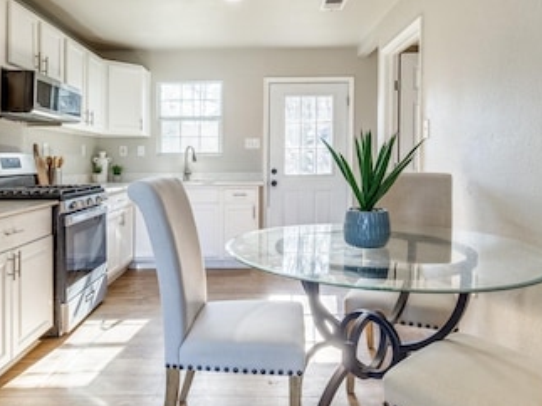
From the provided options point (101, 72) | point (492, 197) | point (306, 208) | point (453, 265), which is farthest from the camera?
point (306, 208)

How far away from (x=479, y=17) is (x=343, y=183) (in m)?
2.80

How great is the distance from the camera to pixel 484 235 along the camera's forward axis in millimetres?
1836

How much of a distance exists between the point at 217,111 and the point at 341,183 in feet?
5.06

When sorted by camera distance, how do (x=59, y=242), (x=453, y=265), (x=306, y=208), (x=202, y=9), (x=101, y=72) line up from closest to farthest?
(x=453, y=265) < (x=59, y=242) < (x=202, y=9) < (x=101, y=72) < (x=306, y=208)

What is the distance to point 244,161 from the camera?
15.4 feet

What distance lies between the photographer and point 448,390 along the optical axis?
1191 mm

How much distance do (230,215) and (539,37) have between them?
312 cm

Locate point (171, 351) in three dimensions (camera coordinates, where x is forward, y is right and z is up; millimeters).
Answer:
(1583, -345, -498)

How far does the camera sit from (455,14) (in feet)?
7.12

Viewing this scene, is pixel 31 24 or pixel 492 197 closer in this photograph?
pixel 492 197

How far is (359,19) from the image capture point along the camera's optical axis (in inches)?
136

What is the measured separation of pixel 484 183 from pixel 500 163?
170 mm

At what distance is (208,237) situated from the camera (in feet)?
13.9

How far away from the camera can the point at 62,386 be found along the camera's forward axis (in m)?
2.15

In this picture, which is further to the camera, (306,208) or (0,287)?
(306,208)

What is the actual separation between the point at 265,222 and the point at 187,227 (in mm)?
2901

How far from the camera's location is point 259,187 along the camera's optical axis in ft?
14.0

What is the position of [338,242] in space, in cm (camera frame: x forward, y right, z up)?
(176, 26, -14)

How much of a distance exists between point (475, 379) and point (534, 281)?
33 centimetres

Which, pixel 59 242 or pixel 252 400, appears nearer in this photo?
pixel 252 400

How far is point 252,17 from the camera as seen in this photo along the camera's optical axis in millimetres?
3370

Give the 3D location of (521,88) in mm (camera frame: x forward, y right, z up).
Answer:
(1682, 986, 462)
